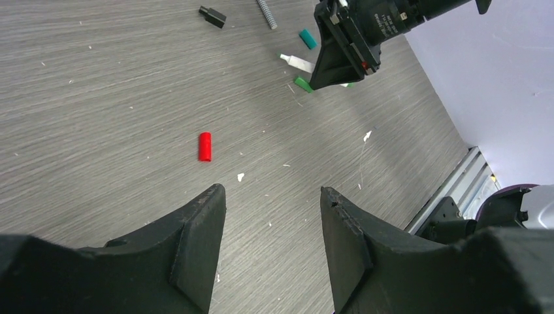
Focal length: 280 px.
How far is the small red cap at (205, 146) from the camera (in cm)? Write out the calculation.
Real size ≈ 3.1 cm
Endpoints: (205, 132), (205, 161)
Size in pixels = 161 - 132 = 29 px
Depth = focal length · real size / size in pixels = 280 · 3.1 / 29 = 29.9 cm
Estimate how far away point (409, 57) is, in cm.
59.5
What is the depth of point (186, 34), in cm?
33.3
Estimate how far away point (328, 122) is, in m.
0.41
